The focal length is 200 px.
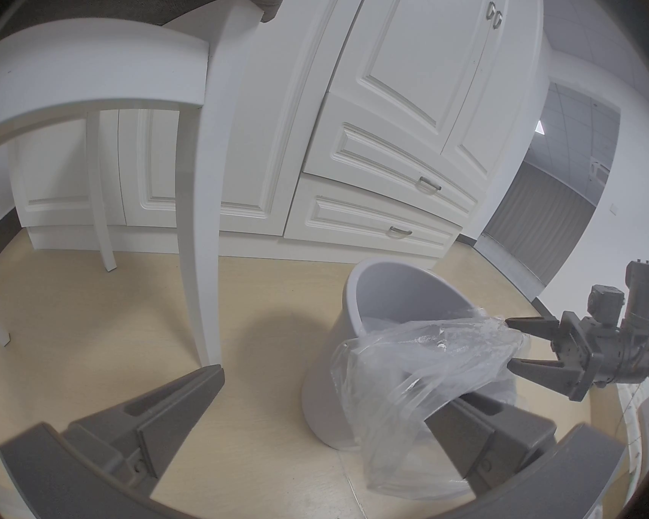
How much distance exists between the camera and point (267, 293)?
45.3cm

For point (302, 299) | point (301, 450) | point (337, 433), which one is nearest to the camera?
point (337, 433)

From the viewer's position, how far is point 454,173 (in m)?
0.57

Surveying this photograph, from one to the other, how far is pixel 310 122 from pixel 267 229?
27.0cm

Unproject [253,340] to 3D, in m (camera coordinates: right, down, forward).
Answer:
(-0.136, 0.155, 0.343)

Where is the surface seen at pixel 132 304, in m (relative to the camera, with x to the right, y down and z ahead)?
(-0.388, 0.086, 0.283)

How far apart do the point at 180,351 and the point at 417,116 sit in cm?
74.2

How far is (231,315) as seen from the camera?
0.37 m

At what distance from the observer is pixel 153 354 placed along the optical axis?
0.24 metres

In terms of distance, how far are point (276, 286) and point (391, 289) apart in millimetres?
304

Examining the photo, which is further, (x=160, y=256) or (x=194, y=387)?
(x=160, y=256)

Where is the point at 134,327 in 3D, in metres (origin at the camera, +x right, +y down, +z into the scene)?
(-0.352, 0.122, 0.253)

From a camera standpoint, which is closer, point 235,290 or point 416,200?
point 235,290

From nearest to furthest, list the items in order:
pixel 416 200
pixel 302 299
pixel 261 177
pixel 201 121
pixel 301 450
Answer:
pixel 201 121
pixel 301 450
pixel 261 177
pixel 302 299
pixel 416 200

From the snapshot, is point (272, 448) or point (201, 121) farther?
point (272, 448)

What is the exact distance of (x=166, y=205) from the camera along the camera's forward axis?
1.163ft

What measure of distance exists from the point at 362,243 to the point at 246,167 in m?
0.42

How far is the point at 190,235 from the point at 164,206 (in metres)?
0.36

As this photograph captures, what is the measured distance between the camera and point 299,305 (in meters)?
0.46

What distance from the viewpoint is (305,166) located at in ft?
1.37

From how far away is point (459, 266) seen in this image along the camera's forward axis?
1192mm

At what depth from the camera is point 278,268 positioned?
54.5 cm

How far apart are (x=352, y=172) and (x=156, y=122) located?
44.0 cm
